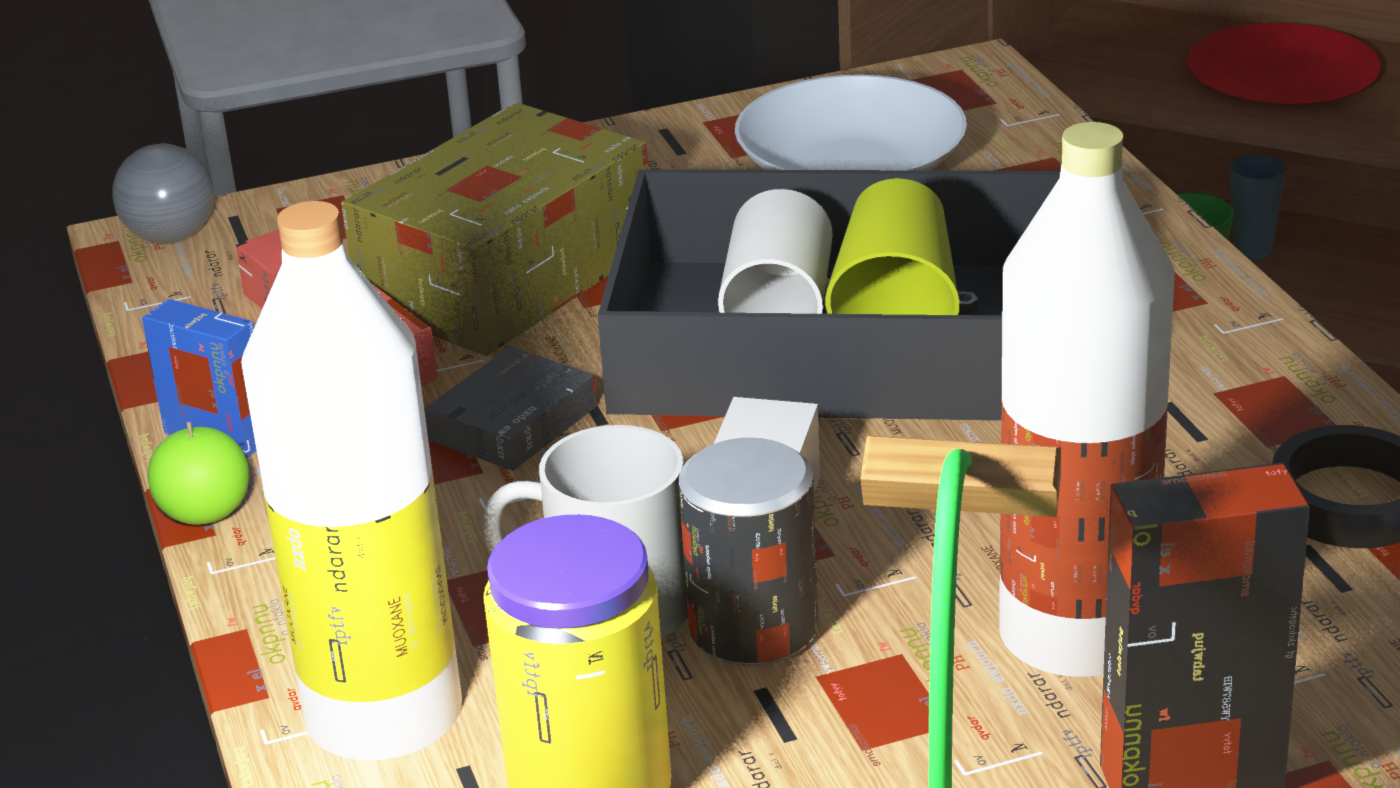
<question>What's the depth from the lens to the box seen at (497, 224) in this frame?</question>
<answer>1.73 m</answer>
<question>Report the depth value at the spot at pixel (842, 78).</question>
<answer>2.00 m</answer>
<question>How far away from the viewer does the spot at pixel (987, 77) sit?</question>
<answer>2.07 m</answer>
